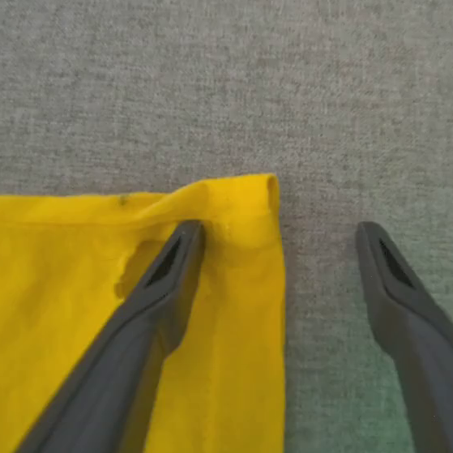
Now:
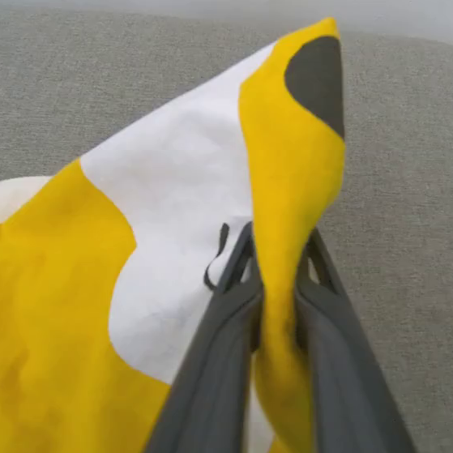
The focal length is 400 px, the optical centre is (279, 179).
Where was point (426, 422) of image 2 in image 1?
out of view
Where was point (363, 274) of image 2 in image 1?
out of view
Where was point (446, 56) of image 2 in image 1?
out of view
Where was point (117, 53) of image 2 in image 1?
out of view
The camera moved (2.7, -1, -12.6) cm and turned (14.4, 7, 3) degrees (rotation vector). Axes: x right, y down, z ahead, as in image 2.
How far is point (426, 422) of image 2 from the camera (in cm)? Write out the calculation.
In image 1: out of view, so can't triangulate
Depth by eye: about 20.5 cm
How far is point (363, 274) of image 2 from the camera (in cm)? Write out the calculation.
In image 1: out of view, so can't triangulate
Depth by eye: about 23.7 cm
